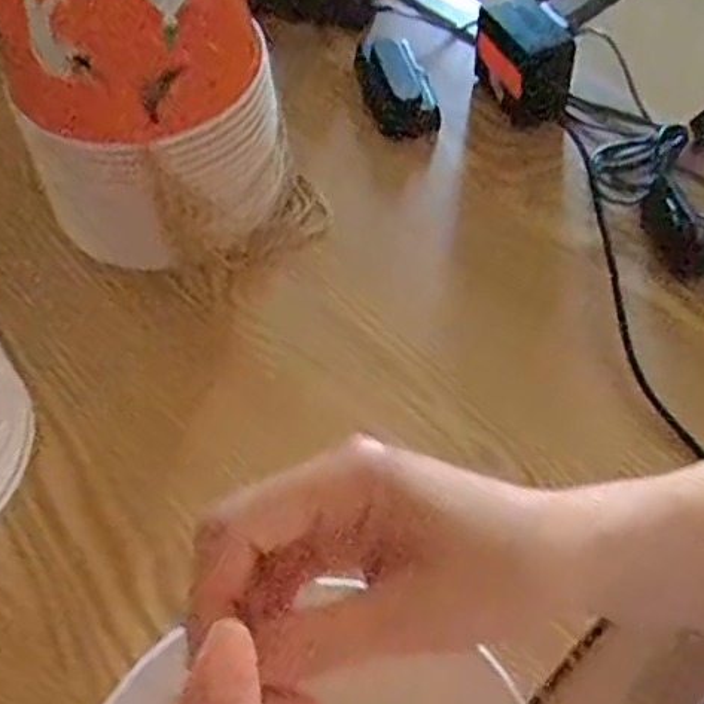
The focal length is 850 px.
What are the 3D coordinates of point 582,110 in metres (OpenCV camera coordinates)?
(0.180, -0.189, 0.640)

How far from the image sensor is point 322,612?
24.7cm

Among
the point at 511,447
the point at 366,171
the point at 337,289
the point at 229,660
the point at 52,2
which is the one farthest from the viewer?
the point at 366,171

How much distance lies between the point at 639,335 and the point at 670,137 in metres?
0.180

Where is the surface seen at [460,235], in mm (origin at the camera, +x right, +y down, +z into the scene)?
(82, -88, 631)

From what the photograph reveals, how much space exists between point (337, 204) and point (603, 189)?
0.198 m

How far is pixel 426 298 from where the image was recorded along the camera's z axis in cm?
59.1

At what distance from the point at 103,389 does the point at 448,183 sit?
299 mm

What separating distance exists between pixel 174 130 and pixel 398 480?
32.6 cm

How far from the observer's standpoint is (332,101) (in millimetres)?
683

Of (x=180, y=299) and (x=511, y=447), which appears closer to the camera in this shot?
(x=511, y=447)

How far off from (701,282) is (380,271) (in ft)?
0.739

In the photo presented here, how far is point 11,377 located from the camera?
522 millimetres

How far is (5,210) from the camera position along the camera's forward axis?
0.618 m

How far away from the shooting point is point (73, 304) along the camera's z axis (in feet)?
1.915

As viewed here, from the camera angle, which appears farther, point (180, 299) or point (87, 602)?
point (180, 299)

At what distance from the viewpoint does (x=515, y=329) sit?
570mm

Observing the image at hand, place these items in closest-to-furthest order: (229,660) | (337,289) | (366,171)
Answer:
(229,660), (337,289), (366,171)

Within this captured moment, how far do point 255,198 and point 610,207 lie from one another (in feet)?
0.835

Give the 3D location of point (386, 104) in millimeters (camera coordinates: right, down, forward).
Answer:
(28, -200, 678)

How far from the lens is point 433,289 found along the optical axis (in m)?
0.597

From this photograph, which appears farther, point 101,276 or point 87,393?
point 101,276

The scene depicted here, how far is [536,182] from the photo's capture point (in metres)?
0.634
